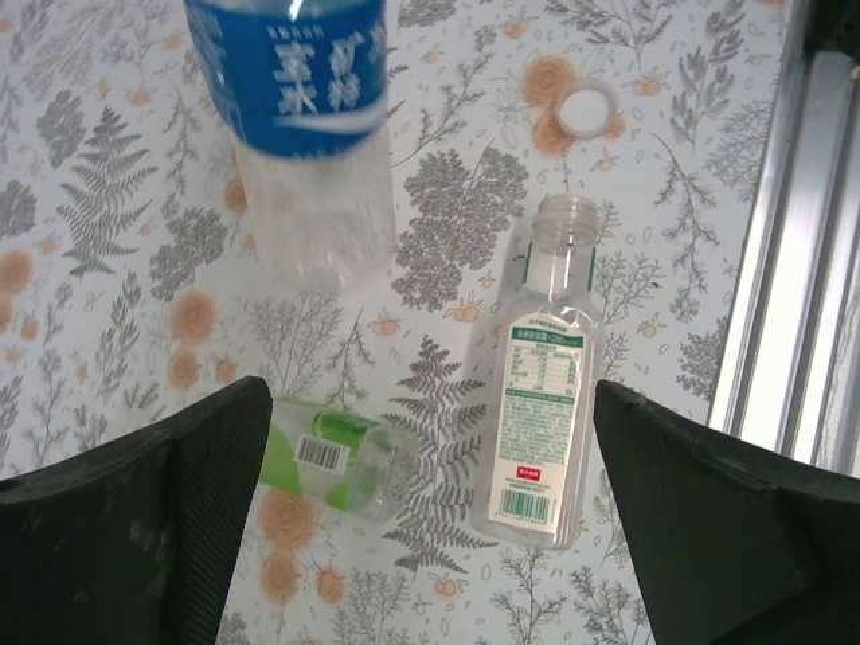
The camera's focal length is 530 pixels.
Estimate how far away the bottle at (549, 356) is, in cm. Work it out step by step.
Physical size ~ 20.2 cm
Edges: (521, 545), (573, 197)
Apparent size = sqrt((573 - 521)**2 + (545 - 197)**2) = 352 px
Depth = focal length * physical size / apparent size = 530 * 20.2 / 352 = 30.4 cm
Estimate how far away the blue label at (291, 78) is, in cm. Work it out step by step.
Physical size ~ 5.7 cm
Edges: (206, 78), (384, 78)
Apparent size = 384 - 206 = 178 px
Depth = focal length * physical size / apparent size = 530 * 5.7 / 178 = 17.0 cm
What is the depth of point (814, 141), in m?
0.34
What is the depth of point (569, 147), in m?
0.37
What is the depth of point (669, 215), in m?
0.35
